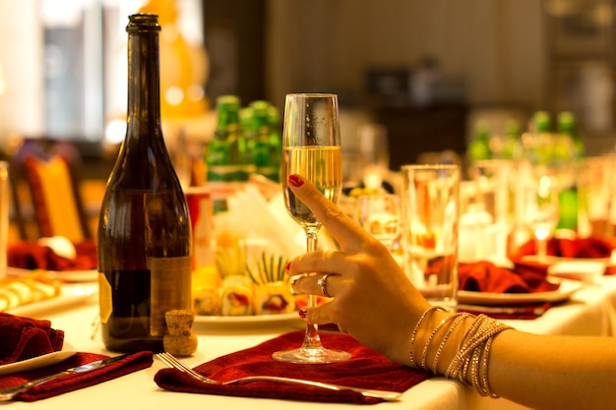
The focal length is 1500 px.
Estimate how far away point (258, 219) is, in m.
1.615
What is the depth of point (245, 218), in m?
1.622
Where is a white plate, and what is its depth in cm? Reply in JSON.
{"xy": [521, 297], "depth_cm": 161.6}
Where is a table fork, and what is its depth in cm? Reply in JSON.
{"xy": [275, 378], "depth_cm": 119.8}
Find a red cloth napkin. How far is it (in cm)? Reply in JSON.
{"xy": [263, 364], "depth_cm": 127.4}
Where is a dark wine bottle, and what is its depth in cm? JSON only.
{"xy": [142, 214], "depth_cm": 135.6}
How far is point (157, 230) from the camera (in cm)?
135.1
